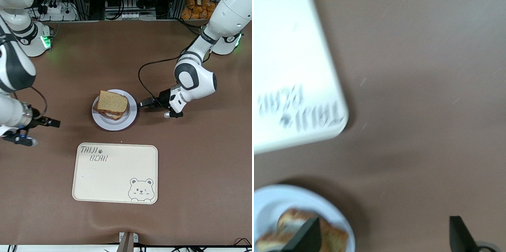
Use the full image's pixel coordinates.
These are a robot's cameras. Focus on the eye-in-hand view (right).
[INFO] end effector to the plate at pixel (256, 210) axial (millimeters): 215
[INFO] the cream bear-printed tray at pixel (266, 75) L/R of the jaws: left
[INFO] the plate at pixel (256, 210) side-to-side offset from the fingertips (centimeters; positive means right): -23.9
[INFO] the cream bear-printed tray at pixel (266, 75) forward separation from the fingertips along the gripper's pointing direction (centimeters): 18.4
